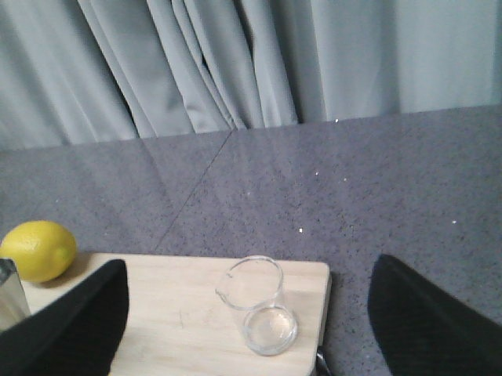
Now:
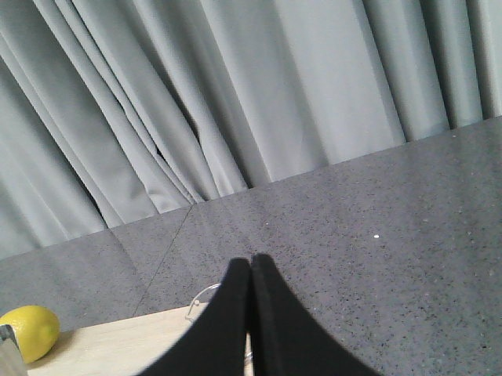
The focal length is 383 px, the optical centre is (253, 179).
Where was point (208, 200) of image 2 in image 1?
[250, 128]
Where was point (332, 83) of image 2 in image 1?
[435, 10]
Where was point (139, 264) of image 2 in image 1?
[167, 188]
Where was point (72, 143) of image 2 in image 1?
[108, 36]
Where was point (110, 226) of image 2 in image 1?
[142, 136]
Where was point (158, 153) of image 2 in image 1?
[202, 64]
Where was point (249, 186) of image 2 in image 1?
[300, 121]
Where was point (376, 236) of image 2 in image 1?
[454, 221]
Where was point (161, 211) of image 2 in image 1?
[197, 131]
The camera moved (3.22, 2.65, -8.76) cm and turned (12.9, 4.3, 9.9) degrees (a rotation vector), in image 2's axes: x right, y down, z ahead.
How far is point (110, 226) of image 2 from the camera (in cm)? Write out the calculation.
In image 1: (142, 136)
Lens distortion: small
With the camera's turn undone = (142, 136) rotated by (-12.9, -4.3, -9.9) degrees = (111, 245)
Shift in y = 245 - 226 = 19 px
Pixels from centre = 245 - 179 = 66 px
Depth = (focal length * move down - pixels from centre * move ahead) / shift = (383 * 2.65 - 66 * (-8.76)) / 19 = (1014.95 - (-578.16)) / 19 = 1593.11 / 19 = 83.8 cm
